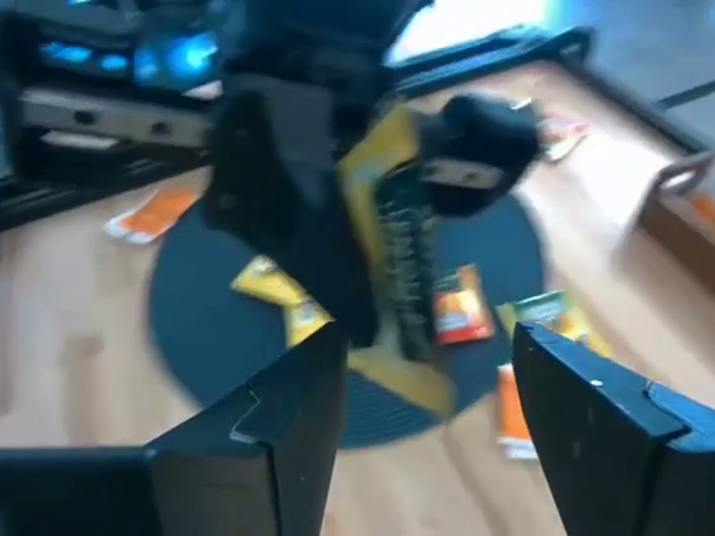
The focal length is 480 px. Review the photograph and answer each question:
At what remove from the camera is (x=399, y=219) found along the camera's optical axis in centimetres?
12.4

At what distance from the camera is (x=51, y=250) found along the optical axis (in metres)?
0.523

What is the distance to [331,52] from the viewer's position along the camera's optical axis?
0.169 metres

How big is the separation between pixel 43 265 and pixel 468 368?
1.414 ft

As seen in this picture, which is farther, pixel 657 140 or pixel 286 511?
pixel 657 140

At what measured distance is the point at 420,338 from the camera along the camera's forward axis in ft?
0.395

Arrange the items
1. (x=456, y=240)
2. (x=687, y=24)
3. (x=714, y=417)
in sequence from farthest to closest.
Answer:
(x=687, y=24) > (x=456, y=240) > (x=714, y=417)

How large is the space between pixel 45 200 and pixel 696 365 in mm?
658

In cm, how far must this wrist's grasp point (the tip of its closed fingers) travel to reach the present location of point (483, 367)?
29.1

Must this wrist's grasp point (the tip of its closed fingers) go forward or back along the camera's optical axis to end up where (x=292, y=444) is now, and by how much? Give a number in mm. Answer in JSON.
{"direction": "back", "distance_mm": 41}

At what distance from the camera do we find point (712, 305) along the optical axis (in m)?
0.394

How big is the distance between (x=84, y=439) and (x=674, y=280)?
50.8 cm

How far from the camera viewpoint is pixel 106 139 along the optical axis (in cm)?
15.4

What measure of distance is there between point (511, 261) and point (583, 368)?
1.254 feet

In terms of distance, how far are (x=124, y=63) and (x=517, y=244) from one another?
383mm

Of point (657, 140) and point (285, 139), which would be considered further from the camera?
point (657, 140)

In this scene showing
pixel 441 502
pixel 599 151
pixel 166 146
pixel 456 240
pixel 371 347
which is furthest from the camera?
pixel 599 151

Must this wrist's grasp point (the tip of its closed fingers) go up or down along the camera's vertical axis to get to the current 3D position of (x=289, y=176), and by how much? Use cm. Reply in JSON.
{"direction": "up", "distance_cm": 4.4}

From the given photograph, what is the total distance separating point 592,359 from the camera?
0.082 metres

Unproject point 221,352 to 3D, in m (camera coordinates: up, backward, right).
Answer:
(-0.071, -0.419, -0.114)

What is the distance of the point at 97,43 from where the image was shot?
0.138 meters

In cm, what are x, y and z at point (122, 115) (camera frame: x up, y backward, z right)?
(4.6, -14.9, -7.0)

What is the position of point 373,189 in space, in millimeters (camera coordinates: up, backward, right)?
(21, -131, 4)

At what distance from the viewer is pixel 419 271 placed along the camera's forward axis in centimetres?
12.1

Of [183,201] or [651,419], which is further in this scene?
[183,201]

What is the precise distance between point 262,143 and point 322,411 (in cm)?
9.3

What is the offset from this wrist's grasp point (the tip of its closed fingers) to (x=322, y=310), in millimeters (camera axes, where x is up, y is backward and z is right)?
(6, -35, -29)
